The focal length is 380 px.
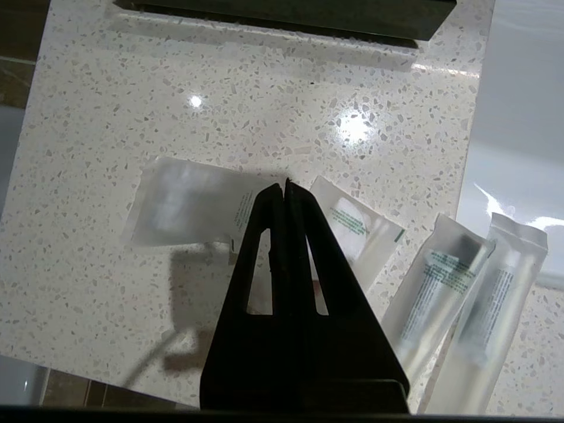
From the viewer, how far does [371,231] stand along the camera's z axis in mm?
252

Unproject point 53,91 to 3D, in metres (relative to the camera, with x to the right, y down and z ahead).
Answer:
(-0.167, -0.088, 0.268)

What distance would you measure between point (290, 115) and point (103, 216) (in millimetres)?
148

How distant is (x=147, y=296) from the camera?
10.09 inches

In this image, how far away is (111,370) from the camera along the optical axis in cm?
25.4

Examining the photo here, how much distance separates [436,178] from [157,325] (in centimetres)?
21.0

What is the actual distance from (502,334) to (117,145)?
279 mm

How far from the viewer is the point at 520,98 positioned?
0.364 metres

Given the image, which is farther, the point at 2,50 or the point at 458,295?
the point at 2,50

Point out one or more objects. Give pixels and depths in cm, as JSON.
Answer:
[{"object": "flat pouch", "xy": [187, 203], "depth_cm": 25.2}, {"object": "smaller packet", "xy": [366, 232], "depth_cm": 25.2}]

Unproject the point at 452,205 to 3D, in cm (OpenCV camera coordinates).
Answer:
(10.9, -0.4, 25.6)

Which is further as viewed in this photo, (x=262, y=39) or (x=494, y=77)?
(x=494, y=77)

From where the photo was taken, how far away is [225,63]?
266 mm

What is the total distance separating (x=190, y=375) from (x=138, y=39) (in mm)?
238

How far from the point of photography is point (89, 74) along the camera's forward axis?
0.268m

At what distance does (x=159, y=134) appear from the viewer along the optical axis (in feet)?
0.865

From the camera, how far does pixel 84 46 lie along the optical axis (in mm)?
270

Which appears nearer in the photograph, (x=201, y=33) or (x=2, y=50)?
(x=201, y=33)
